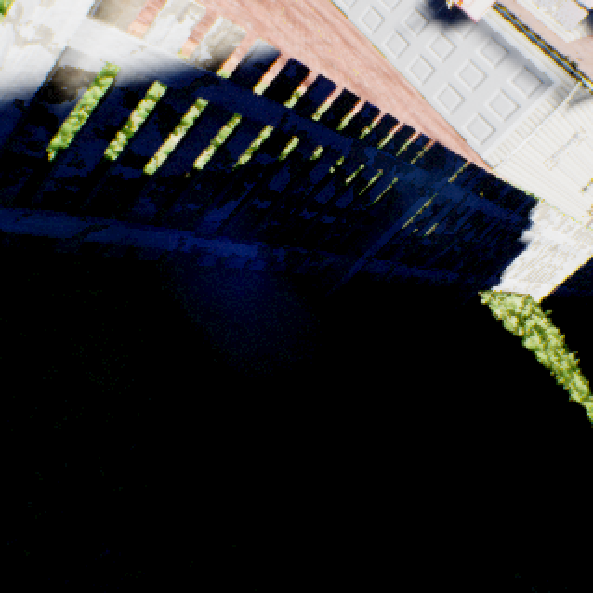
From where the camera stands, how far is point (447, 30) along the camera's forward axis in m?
17.6

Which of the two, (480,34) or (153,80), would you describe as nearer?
(153,80)

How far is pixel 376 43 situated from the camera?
62.9 ft

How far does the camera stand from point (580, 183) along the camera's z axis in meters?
21.2

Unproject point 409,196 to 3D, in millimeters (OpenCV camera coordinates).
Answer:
(758, -670, 3844)

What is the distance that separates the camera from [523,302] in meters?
8.05

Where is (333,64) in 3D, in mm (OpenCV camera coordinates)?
(799, -4910, 12035)

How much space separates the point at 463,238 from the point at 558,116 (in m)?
12.9

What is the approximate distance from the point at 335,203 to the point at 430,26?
1708cm

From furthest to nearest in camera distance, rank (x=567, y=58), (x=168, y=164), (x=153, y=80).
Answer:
(x=567, y=58) > (x=168, y=164) > (x=153, y=80)

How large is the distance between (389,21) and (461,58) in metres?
3.17

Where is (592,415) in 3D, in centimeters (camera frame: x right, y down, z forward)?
(322, 128, 643)

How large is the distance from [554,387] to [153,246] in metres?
4.99

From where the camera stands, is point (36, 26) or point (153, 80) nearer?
point (36, 26)

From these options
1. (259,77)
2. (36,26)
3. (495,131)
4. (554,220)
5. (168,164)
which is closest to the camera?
(36,26)

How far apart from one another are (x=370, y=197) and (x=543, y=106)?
1452cm

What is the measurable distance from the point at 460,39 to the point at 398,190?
16023 mm

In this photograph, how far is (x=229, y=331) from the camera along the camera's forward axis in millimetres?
3087

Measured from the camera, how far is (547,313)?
8303mm

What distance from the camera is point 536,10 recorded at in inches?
633

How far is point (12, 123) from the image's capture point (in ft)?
6.18

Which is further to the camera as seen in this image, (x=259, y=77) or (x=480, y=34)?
(x=480, y=34)

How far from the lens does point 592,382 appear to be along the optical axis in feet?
24.2
